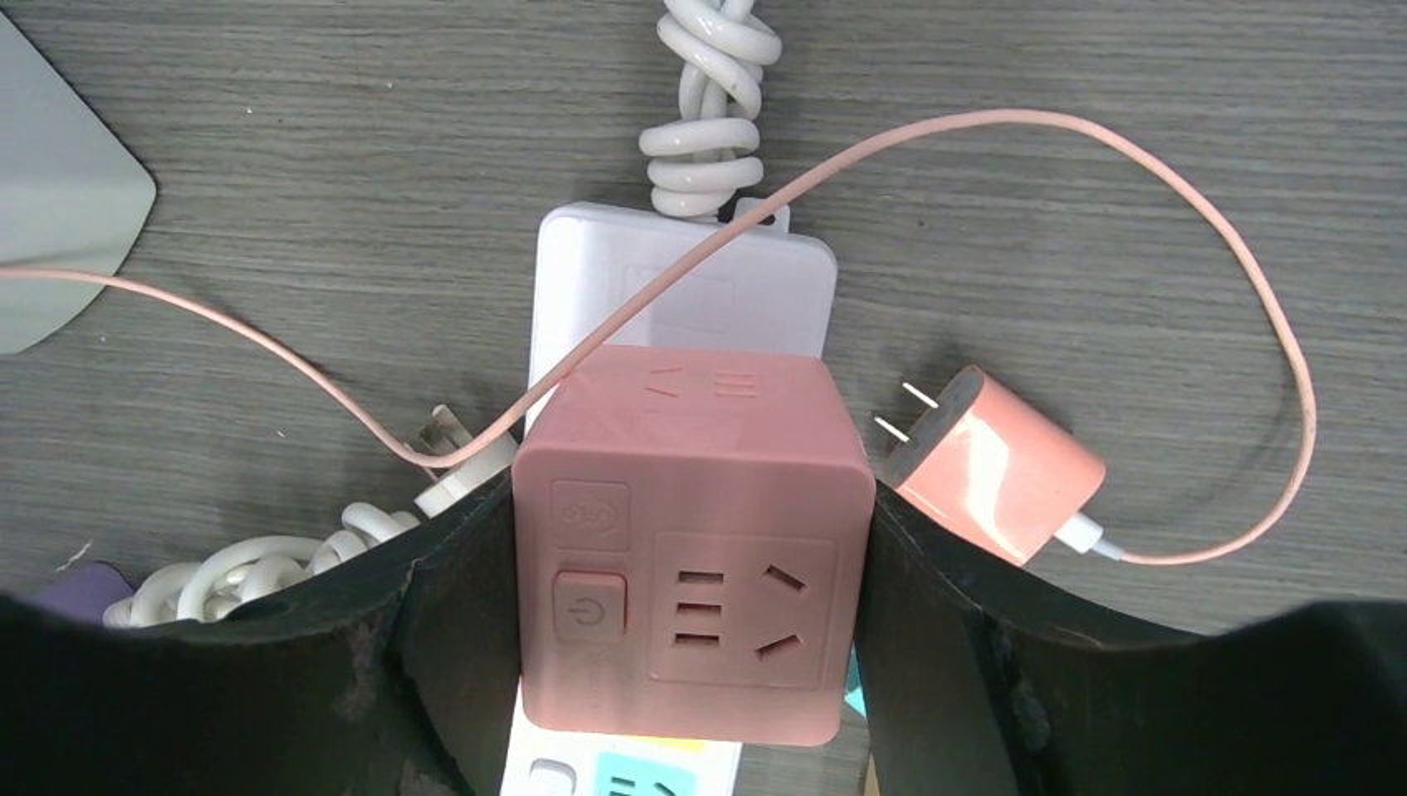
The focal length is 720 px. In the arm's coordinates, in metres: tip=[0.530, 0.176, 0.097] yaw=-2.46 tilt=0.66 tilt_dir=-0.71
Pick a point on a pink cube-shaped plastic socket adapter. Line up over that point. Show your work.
Pink cube-shaped plastic socket adapter: at (687, 531)
Where the gripper would land: (692, 481)
Gap right in the picture: about 0.005 m
Gap up in the picture: about 0.005 m (measured parallel to the ground, though from here the point appears below the landing spot)
Picture right, in the arm's axes = (cos(yaw), sin(yaw)) = (cos(-2.46), sin(-2.46)) = (-0.777, -0.630)
Picture up, in the arm's axes = (-sin(yaw), cos(yaw)) = (0.630, -0.777)
Move = gap right * picture right + gap up * picture up = 0.005 * (-0.777, -0.630) + 0.005 * (0.630, -0.777) = (-0.001, -0.007) m
Target = tip + move = (0.530, 0.176) + (-0.001, -0.007) = (0.529, 0.169) m
Length of the move = sqrt((-0.001)^2 + (-0.007)^2) = 0.007 m
Lined up to begin with (within 0.02 m)? 0.007 < 0.02, so yes
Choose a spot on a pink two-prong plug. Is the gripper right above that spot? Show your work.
Pink two-prong plug: at (996, 463)
Where the gripper would land: (692, 481)
Gap right in the picture: about 0.075 m
Gap up in the picture: about -0.011 m (measured parallel to the ground, though from here the point appears above the landing spot)
Picture right, in the arm's axes = (cos(yaw), sin(yaw)) = (cos(-2.46), sin(-2.46)) = (-0.777, -0.630)
Picture up, in the arm's axes = (-sin(yaw), cos(yaw)) = (0.630, -0.777)
Move = gap right * picture right + gap up * picture up = 0.075 * (-0.777, -0.630) + (-0.011) * (0.630, -0.777) = (-0.065, -0.039) m
Target = tip + move = (0.530, 0.176) + (-0.065, -0.039) = (0.465, 0.137) m
Length of the move = sqrt((-0.065)^2 + (-0.039)^2) = 0.076 m
Lined up (within 0.02 m)? 0.076 >= 0.02, so no
